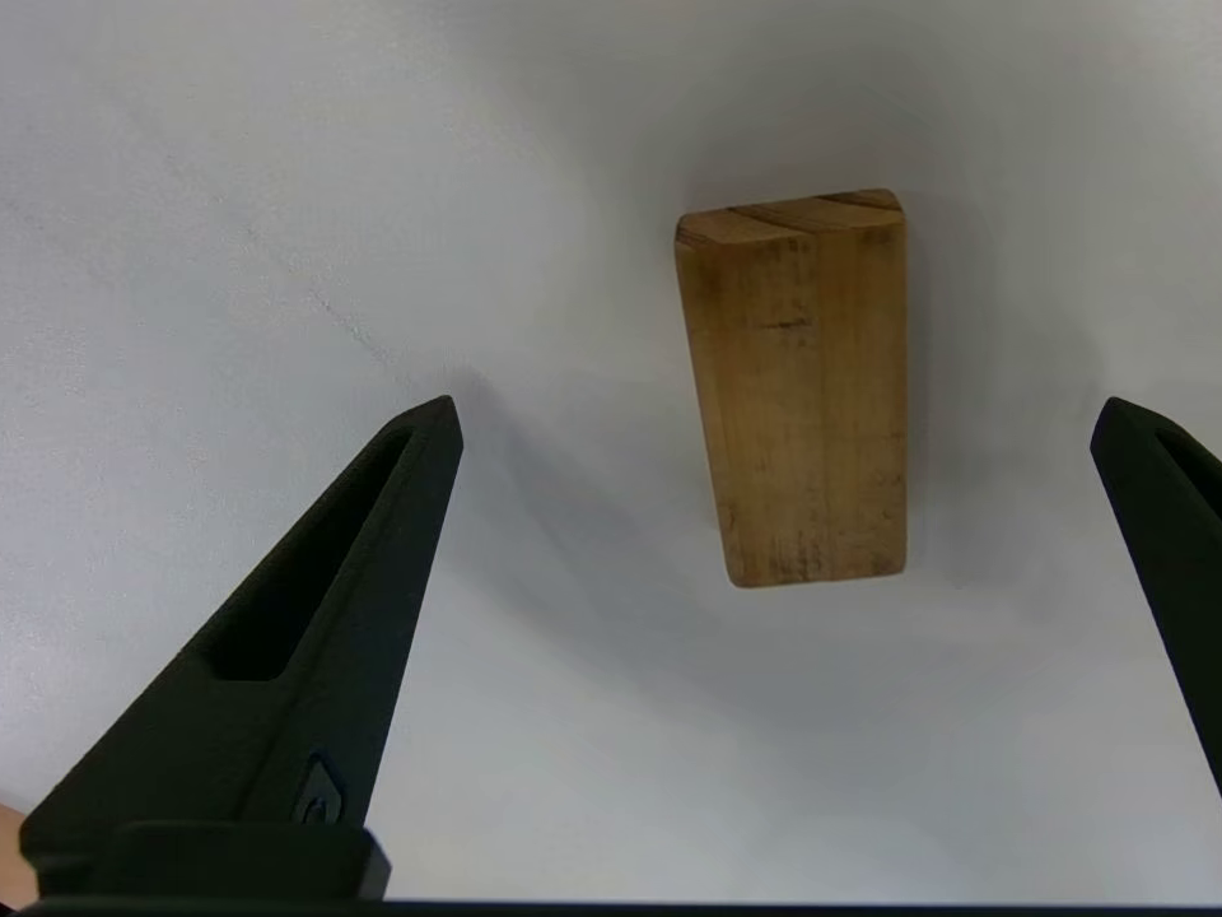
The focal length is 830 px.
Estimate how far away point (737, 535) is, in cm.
12.6
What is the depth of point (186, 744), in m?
0.069
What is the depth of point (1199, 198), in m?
0.120
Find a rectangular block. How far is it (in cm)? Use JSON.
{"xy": [801, 381], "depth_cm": 11.2}
